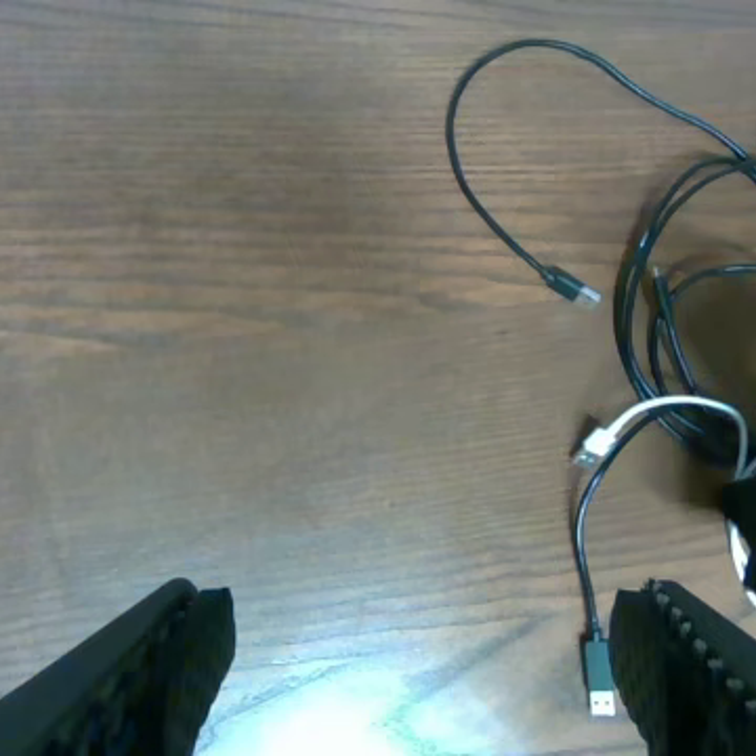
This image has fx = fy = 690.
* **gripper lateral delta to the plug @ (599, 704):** 9.7 cm to the right.
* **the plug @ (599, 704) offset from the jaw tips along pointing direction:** 18.8 cm.
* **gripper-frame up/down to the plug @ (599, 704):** 25.5 cm down.
